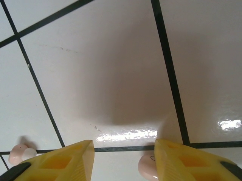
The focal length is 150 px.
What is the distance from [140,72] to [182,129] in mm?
43

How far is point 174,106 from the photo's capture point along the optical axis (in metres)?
0.087

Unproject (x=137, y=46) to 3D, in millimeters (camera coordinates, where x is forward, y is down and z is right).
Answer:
(84, -26, 9)

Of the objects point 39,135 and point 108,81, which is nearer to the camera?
point 108,81

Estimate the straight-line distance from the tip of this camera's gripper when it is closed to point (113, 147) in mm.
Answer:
22

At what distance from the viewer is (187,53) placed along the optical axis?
0.077 metres

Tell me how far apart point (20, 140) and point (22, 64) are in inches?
3.22

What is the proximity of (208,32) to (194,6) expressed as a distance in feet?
0.046

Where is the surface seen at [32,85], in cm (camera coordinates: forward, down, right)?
(12.0, -0.5, -7.2)

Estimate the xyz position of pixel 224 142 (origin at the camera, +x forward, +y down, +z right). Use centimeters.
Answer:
(8.4, 2.8, 5.9)

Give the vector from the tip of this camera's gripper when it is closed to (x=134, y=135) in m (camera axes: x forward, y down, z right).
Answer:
(0.009, -0.005, 0.007)

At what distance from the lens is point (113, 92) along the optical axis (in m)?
0.098

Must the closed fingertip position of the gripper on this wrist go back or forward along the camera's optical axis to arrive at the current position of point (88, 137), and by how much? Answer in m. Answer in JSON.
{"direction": "forward", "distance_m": 0.024}

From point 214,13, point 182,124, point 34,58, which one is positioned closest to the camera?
point 214,13

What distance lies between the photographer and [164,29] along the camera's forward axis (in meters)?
0.077

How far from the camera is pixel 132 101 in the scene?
95 millimetres

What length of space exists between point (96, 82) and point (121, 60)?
0.023 m

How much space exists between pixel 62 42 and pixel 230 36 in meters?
0.094

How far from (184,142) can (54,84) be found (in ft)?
0.322

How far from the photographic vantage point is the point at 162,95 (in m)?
0.088

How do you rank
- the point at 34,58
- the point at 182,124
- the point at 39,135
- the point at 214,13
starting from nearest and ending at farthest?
the point at 214,13
the point at 182,124
the point at 34,58
the point at 39,135

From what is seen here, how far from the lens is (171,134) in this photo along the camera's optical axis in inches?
3.67

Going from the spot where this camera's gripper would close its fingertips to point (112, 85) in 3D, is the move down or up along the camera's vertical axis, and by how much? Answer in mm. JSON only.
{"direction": "up", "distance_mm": 38}

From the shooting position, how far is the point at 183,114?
0.087 metres

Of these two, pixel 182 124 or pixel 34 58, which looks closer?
pixel 182 124

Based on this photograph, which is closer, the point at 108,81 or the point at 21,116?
the point at 108,81

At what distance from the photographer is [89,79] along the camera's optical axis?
10.1cm
